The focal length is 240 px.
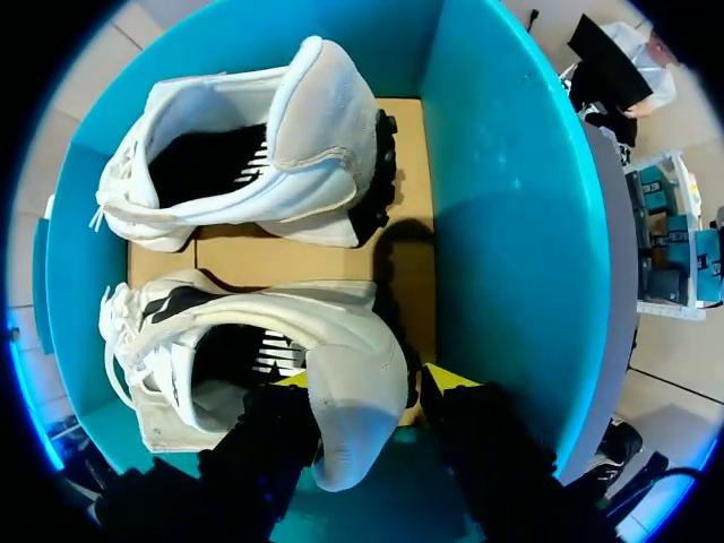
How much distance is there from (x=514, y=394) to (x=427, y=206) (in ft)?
0.459

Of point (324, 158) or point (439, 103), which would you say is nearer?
point (324, 158)

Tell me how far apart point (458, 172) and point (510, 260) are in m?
0.064

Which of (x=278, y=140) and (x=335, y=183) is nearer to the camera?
(x=278, y=140)

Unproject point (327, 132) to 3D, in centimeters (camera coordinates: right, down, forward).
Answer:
(-1.7, -4.7, 6.6)

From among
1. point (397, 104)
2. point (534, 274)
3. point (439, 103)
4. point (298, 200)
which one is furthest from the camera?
point (397, 104)

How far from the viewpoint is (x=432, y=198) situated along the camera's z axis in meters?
0.168

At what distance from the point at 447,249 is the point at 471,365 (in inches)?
2.80

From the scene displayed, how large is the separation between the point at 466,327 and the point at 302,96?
0.122 metres

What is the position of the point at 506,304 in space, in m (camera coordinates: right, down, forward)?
(0.046, 0.010, 0.077)

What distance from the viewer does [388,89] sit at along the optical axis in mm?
153

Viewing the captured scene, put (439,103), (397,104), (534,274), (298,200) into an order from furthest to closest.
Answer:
(397,104), (439,103), (298,200), (534,274)

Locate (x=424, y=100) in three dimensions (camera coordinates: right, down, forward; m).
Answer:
(0.037, -0.144, 0.151)

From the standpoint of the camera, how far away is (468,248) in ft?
0.360

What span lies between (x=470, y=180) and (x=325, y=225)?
3.43 inches

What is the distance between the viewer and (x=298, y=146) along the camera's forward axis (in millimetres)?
65

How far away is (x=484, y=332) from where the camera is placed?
9.5 cm

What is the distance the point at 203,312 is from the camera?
0.274 ft

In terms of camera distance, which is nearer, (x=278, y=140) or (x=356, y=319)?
(x=278, y=140)

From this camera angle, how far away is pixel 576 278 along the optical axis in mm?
42

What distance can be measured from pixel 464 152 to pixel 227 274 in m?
0.191

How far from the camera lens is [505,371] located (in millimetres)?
75

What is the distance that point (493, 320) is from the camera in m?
0.087
